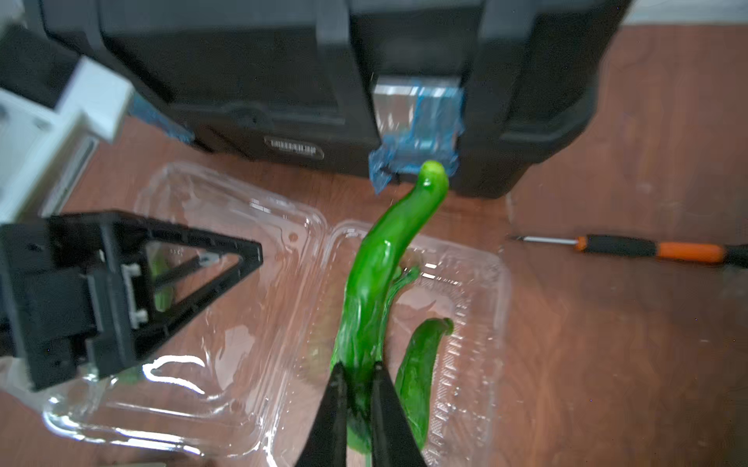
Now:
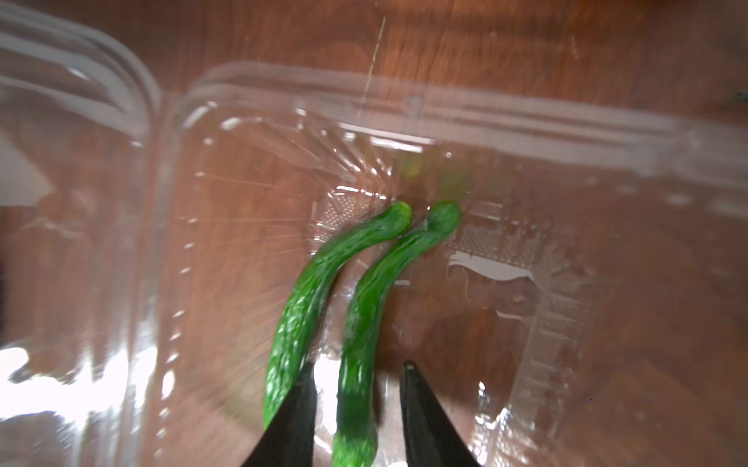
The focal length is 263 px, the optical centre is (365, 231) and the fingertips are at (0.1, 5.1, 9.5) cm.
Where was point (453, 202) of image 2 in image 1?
[417, 266]
